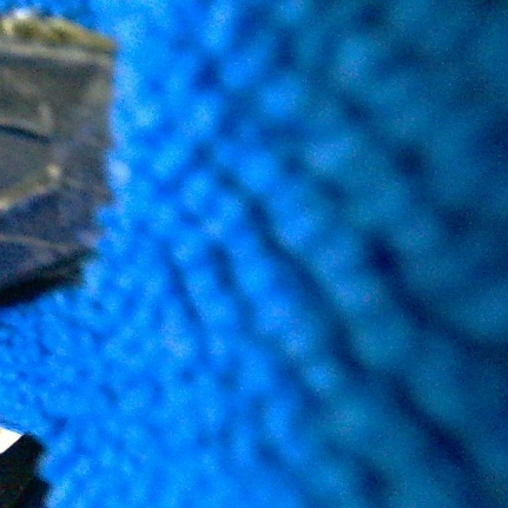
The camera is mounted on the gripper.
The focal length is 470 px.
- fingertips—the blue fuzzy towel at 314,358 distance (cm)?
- 5.6 cm
